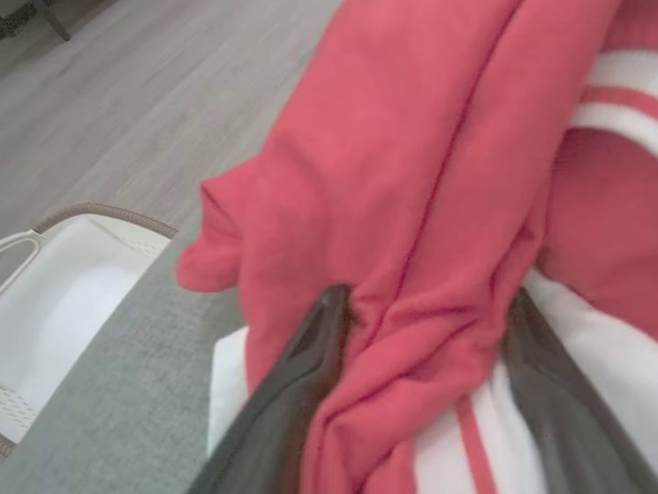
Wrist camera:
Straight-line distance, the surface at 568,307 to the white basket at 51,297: 0.627m.
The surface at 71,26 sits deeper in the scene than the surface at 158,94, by 0.413m.
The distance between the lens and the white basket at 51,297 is 0.584m.
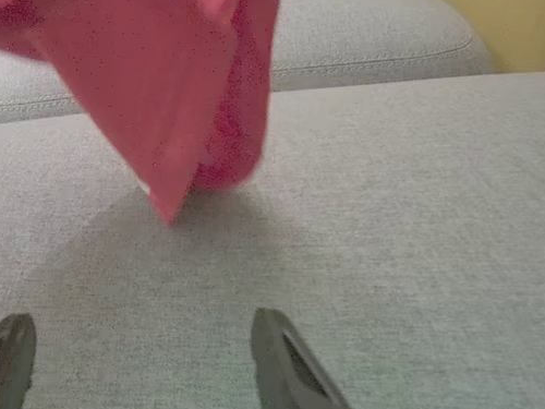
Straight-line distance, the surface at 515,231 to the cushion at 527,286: 0.033m.
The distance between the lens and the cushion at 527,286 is 0.208m.
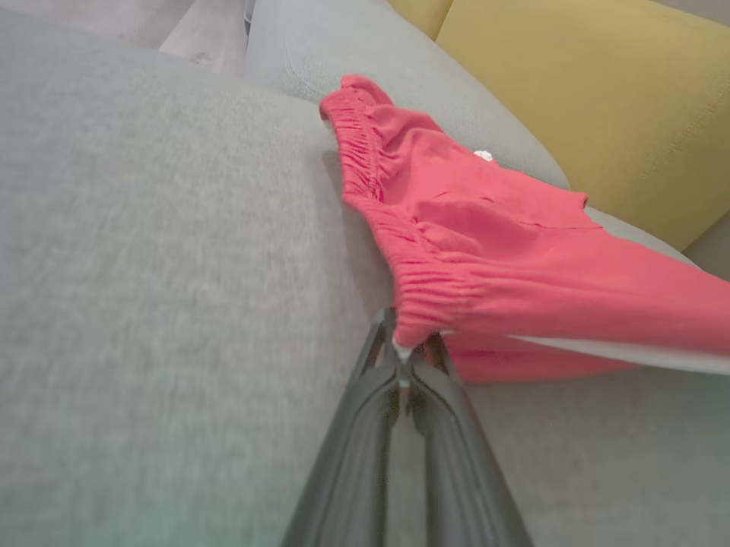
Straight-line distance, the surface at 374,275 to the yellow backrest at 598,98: 0.803m.
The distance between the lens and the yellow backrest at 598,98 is 0.708m.
